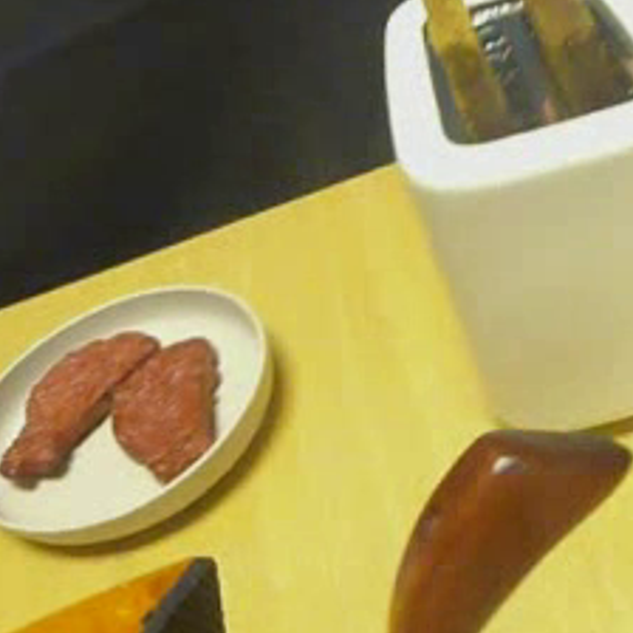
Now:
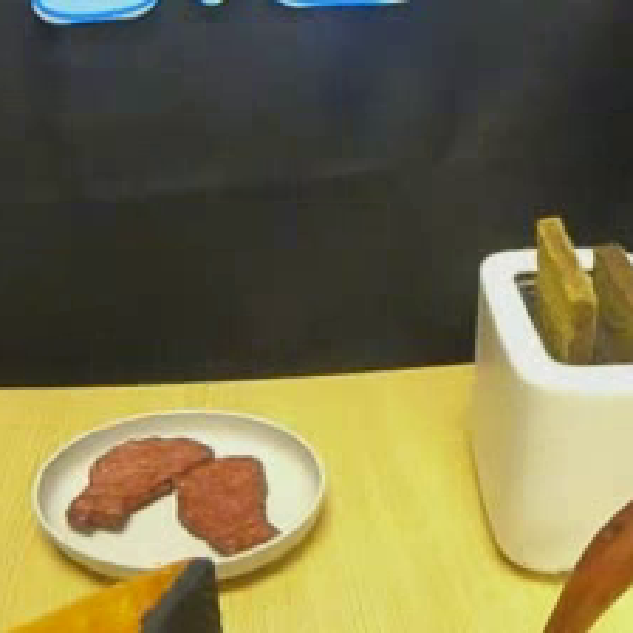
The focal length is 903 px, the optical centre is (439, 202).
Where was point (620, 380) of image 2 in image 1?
[558, 148]
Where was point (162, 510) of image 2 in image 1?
[102, 436]
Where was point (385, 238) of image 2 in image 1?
[325, 17]
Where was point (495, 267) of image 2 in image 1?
[398, 28]
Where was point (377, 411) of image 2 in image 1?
[347, 233]
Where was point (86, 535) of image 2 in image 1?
[28, 490]
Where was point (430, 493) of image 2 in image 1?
[408, 328]
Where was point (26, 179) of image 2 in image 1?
out of view
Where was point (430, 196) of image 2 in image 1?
out of view
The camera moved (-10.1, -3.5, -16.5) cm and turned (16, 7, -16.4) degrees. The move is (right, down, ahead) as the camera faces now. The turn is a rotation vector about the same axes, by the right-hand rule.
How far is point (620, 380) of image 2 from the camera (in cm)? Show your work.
Same point in image 1: (558, 148)
Lens distortion: too large to triangulate
Estimated depth: about 46.2 cm
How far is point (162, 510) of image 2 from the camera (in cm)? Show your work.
Same point in image 1: (102, 436)
Lens distortion: too large to triangulate
Estimated depth: about 54.9 cm
